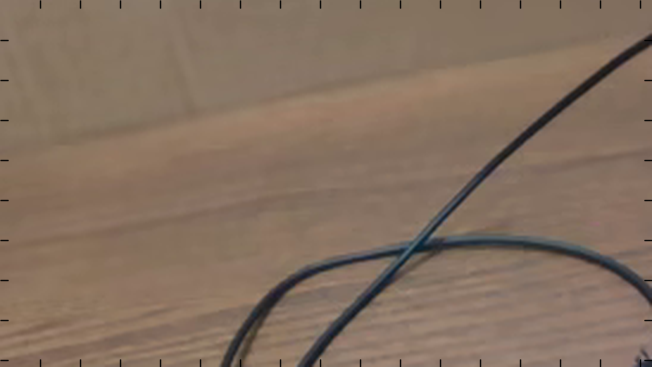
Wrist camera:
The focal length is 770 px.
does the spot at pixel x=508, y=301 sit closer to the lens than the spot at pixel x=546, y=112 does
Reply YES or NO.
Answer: YES
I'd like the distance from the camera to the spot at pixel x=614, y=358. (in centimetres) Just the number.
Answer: 33.9
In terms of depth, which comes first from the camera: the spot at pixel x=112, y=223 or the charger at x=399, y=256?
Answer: charger at x=399, y=256
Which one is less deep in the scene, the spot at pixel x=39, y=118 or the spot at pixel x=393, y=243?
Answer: spot at pixel x=393, y=243
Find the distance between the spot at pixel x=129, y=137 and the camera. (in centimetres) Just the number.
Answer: 64.5
